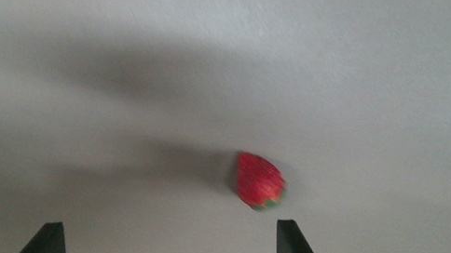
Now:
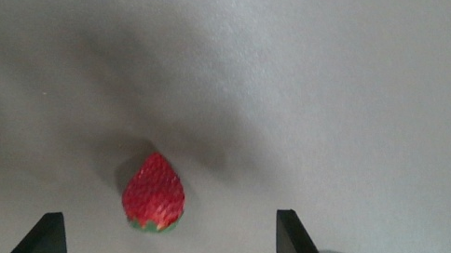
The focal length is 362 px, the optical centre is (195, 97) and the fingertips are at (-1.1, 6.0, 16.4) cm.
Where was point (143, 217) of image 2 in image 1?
[258, 199]
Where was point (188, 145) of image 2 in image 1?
[269, 139]
